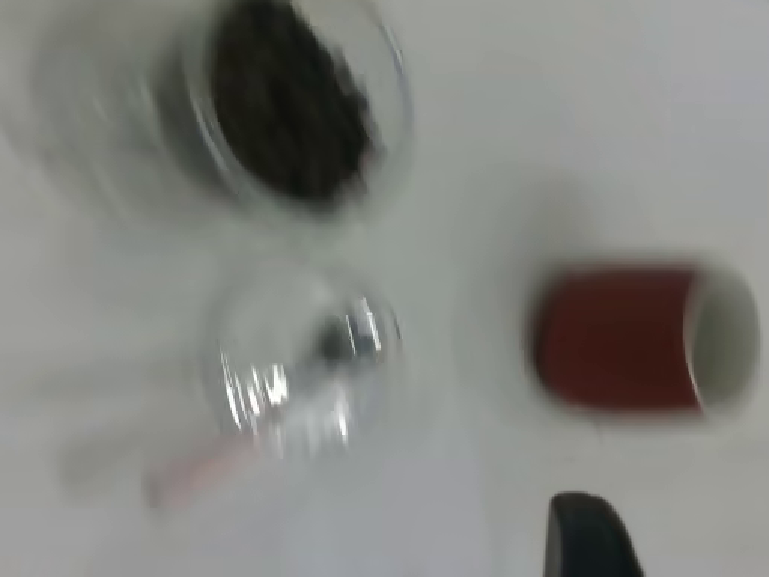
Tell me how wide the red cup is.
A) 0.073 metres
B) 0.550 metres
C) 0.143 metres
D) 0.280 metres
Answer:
A)
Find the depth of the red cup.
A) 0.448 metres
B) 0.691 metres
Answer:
A)
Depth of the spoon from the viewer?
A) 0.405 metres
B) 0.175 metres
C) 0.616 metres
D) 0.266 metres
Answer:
A)
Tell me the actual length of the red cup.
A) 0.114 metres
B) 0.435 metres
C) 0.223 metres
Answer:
A)
